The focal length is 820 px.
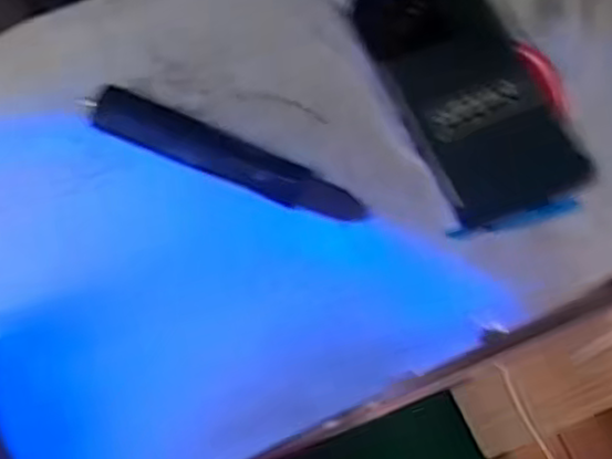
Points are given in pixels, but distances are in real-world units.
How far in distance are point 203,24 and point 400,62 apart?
12.4 centimetres

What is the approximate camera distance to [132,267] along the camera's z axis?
45.5cm

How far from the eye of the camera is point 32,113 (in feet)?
1.566

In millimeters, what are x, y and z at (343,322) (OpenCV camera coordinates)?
(21, 51, 454)

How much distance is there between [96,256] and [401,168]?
0.181 metres

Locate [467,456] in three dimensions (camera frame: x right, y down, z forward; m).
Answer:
(0.213, 0.300, 1.097)

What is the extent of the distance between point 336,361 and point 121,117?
0.618ft

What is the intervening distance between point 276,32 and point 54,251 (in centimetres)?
19.0

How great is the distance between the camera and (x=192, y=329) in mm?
446

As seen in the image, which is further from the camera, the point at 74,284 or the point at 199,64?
the point at 199,64

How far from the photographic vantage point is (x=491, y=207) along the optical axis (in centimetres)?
46.9

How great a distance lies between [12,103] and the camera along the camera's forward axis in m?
0.479

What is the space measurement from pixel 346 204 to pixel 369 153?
1.45 inches

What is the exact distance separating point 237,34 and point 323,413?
23.5cm

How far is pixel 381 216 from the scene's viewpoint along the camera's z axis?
471 millimetres

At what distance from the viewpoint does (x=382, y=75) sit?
50.3 cm

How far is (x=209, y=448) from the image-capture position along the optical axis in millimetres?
425

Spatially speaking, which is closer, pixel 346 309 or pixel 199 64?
pixel 346 309

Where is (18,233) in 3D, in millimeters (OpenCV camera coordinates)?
(-163, 3, 459)

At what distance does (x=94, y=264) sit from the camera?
45.6 cm

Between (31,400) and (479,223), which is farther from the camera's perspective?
(479,223)
